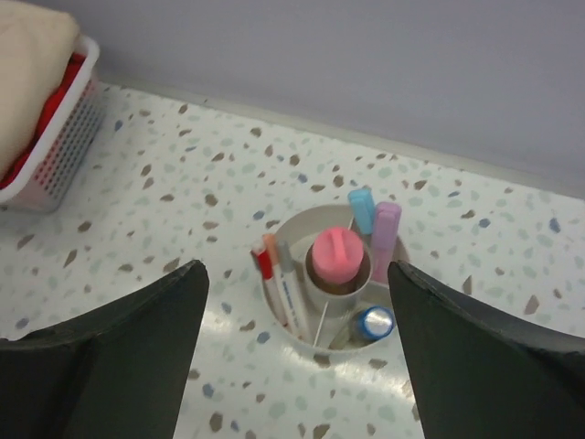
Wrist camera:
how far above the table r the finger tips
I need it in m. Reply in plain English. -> The drop is 0.287 m.
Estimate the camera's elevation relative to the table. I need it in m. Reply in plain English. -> It's 0.430 m up.
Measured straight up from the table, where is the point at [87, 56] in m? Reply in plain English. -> It's 0.105 m up.
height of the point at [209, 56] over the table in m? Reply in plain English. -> It's 0.081 m up.
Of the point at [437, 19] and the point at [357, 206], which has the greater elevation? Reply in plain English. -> The point at [437, 19] is higher.
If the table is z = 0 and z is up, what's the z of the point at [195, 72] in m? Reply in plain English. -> Its height is 0.045 m.
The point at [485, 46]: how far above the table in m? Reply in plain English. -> Its height is 0.172 m.
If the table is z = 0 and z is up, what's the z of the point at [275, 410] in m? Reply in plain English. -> Its height is 0.000 m.
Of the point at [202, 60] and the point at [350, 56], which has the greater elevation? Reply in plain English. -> The point at [350, 56] is higher.
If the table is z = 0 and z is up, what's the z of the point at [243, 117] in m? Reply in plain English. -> Its height is 0.000 m.
